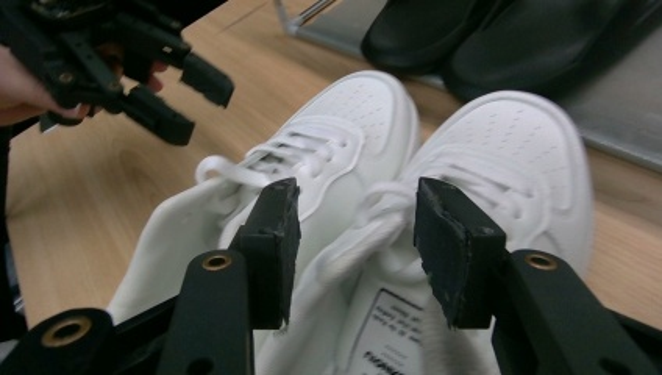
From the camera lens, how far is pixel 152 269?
15.8 cm

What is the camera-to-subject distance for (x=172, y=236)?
159 mm

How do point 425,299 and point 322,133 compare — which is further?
point 322,133

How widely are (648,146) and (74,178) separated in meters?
0.488

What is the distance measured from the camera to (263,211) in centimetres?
8.3

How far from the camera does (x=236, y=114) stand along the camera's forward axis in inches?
13.58

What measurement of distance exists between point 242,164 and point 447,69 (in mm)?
182

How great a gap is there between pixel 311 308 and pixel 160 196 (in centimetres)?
23.6

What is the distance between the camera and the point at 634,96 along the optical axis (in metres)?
0.245

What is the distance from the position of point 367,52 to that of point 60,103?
0.227 metres

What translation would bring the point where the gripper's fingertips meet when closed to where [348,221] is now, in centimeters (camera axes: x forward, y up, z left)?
(6.1, -1.1, -0.1)

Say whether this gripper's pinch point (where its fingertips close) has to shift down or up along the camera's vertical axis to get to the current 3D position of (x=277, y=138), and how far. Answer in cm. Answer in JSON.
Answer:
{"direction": "up", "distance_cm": 3.4}

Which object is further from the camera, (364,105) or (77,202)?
(77,202)

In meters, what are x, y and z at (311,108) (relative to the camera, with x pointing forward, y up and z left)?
(0.230, 0.053, 0.013)

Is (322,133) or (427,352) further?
(322,133)

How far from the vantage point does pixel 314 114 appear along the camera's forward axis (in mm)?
219

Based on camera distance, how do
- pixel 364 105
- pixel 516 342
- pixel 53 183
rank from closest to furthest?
pixel 516 342
pixel 364 105
pixel 53 183

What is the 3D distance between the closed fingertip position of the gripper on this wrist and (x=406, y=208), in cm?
1.8

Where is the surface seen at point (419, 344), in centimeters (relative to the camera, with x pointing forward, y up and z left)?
(13.5, -6.3, -3.5)

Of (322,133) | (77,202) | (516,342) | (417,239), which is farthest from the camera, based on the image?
(77,202)

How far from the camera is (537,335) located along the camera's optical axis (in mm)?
55

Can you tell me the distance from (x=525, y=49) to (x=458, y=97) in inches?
2.41

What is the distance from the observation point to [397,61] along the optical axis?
287 millimetres

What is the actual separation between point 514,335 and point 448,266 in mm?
19

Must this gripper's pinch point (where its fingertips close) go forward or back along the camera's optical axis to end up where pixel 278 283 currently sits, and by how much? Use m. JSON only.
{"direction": "back", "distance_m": 0.039}

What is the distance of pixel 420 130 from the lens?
0.276m

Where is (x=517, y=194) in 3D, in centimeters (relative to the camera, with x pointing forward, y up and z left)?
(14.8, -0.3, -8.2)
